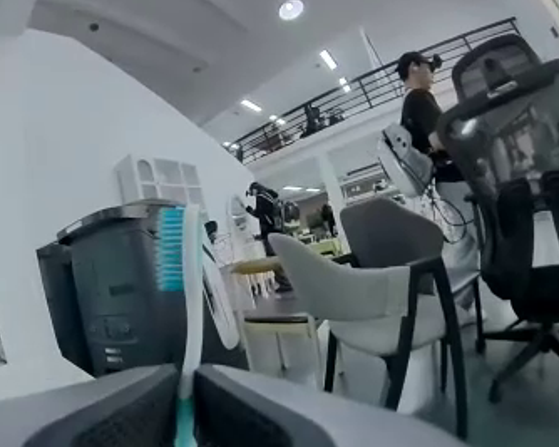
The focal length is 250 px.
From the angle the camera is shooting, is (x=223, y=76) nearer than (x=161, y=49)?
No

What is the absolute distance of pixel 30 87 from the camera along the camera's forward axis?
1497mm

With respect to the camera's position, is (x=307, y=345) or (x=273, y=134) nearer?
(x=307, y=345)

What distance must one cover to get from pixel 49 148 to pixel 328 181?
5263 millimetres

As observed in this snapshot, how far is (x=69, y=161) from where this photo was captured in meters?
1.732

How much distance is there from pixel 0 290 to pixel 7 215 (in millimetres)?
371

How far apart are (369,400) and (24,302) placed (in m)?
1.615

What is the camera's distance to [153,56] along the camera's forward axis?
5.104 metres

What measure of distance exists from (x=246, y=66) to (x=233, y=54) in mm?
499

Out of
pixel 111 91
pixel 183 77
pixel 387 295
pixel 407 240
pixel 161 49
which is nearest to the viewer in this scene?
pixel 387 295

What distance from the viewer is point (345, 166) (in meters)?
6.432

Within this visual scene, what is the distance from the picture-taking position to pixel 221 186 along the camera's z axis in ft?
12.260

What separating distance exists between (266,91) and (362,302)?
6785mm

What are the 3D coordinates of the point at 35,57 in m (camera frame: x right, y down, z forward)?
(-2.348, -1.906, 1.599)

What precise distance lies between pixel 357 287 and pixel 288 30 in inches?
260.74

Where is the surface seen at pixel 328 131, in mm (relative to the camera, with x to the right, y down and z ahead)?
(1158, -2031, 5800)

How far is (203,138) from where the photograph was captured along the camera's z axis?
3.826 metres

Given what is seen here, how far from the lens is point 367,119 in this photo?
5461 millimetres

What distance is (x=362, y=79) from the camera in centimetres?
559.4

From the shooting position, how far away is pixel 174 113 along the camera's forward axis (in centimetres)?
341.8

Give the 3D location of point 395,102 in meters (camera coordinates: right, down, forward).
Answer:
(2.492, -2.425, 5.170)

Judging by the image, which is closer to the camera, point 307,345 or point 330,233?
point 307,345

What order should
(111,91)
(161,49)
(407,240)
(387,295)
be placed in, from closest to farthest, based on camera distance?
(387,295)
(407,240)
(111,91)
(161,49)
